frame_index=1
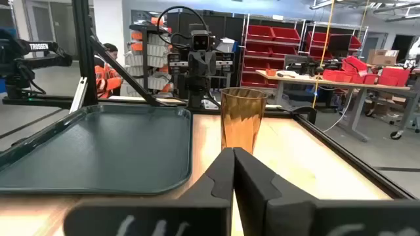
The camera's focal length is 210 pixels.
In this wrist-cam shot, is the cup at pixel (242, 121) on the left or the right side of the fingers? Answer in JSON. {"value": "right"}
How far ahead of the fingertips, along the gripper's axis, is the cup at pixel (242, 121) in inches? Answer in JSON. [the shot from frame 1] {"value_in": 10.4}
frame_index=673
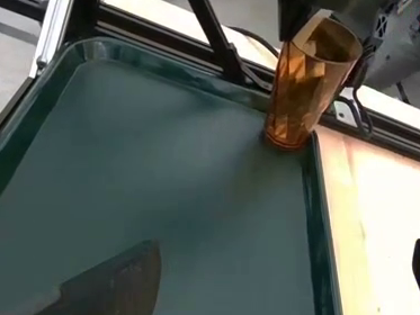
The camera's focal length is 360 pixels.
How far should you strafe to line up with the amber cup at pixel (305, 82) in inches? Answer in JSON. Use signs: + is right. {"right_in": 2.0}
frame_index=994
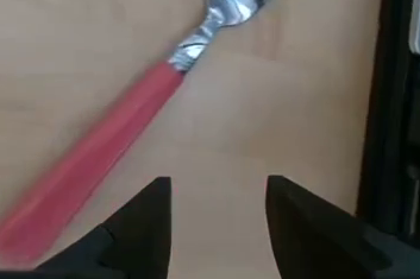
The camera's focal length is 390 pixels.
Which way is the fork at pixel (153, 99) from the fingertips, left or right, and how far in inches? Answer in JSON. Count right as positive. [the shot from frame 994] {"right_in": -0.8}
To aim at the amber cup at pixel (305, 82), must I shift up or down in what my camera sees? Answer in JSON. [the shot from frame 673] {"value": "up"}
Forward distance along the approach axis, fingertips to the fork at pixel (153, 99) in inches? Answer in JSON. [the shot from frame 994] {"value_in": 2.3}
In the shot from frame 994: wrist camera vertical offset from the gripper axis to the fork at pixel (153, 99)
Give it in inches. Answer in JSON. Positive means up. {"up_in": 0.4}
